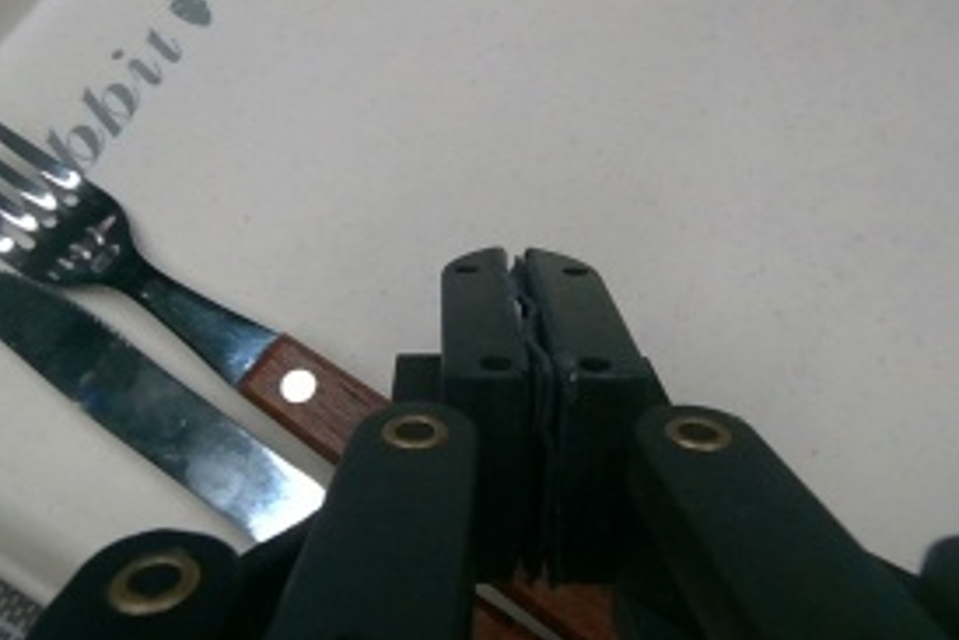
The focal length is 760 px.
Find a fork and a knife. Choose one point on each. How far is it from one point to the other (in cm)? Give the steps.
Fork: pixel (43, 215), depth ≈ 16.3 cm
Knife: pixel (124, 389), depth ≈ 14.1 cm
Gap across the image ≈ 4.6 cm
Depth gap = 16.3 - 14.1 = 2.2 cm
Straight-line distance = √(gap across the image² + depth gap²) = √(4.6² + 2.2²) = 5.1 cm
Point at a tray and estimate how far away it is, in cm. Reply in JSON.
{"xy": [852, 131], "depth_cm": 14.9}
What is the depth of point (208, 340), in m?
0.14
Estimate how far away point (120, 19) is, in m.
0.19
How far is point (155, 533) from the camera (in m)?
0.07
